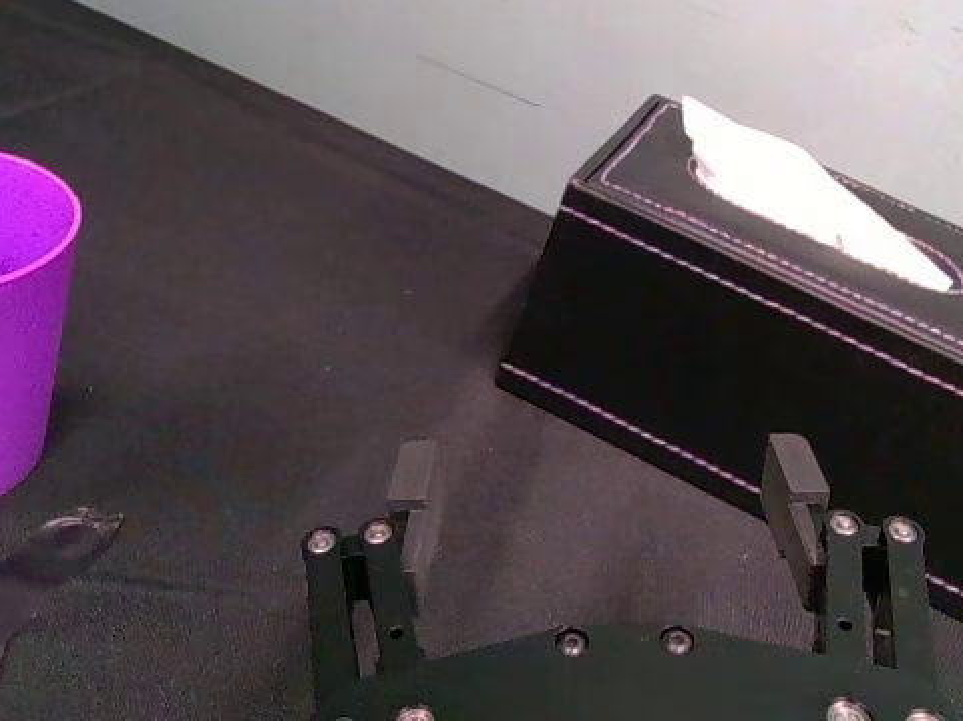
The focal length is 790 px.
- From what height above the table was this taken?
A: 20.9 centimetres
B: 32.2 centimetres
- A: 20.9 centimetres
